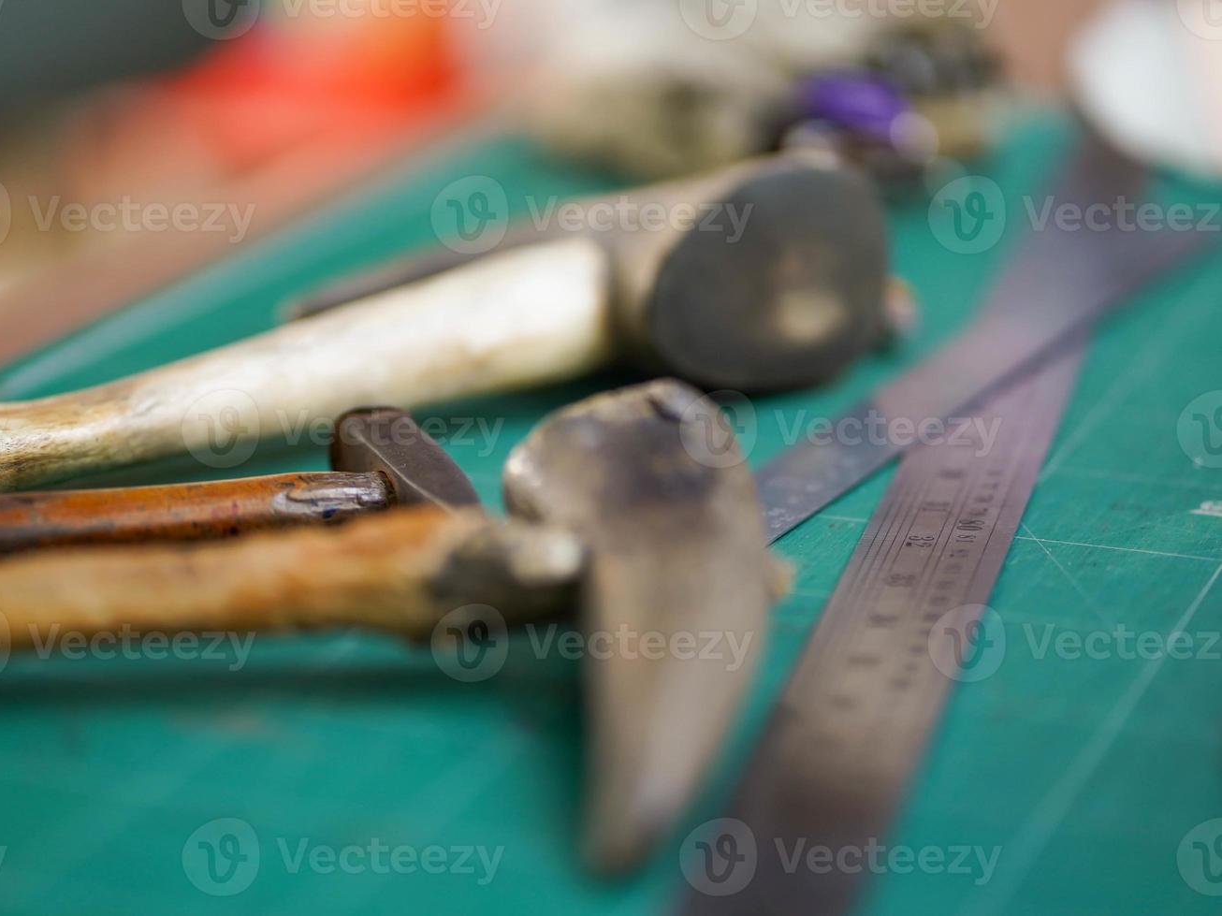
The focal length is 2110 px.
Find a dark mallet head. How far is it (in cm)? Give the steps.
Location: (760, 279)
Endpoints: (625, 324), (884, 238)
Size in the image = √((884 − 625)² + (324 − 238)²) = 273 px
Real size ≈ 7.0 cm
Distance from the camera = focal length × real size / size in the image = 2110 × 7.0 / 273 = 54.1 cm
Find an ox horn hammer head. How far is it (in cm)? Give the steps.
Location: (650, 591)
Endpoints: (642, 385), (662, 835)
Size in the image = √((662 − 642)² + (835 − 385)²) = 450 px
Real size ≈ 8.8 cm
Distance from the camera = focal length × real size / size in the image = 2110 × 8.8 / 450 = 41.3 cm
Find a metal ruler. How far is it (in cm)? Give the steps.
Location: (994, 341)
Endpoints: (771, 523), (1142, 181)
Size in the image = √((1142 − 771)² + (523 − 181)²) = 505 px
Real size ≈ 14.4 cm
Distance from the camera = focal length × real size / size in the image = 2110 × 14.4 / 505 = 60.2 cm
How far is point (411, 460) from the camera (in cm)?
46.0
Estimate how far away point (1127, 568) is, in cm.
46.8
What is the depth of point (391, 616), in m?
0.420
